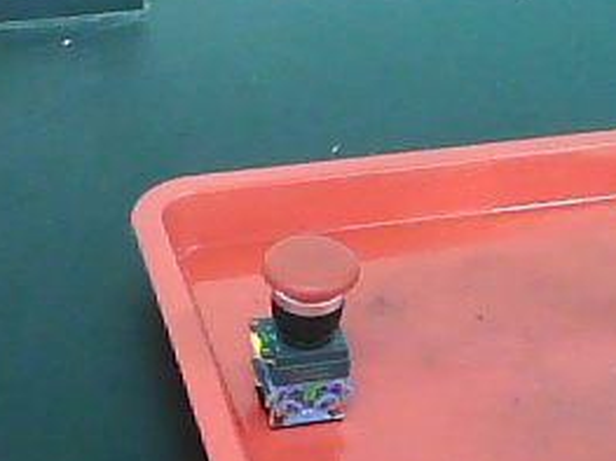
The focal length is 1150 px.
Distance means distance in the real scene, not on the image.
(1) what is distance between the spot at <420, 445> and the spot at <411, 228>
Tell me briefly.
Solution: approx 16.2 cm
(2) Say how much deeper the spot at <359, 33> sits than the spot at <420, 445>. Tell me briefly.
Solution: Estimated 34.3 cm.
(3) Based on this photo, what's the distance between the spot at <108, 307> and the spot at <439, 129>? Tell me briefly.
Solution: About 25.9 cm.
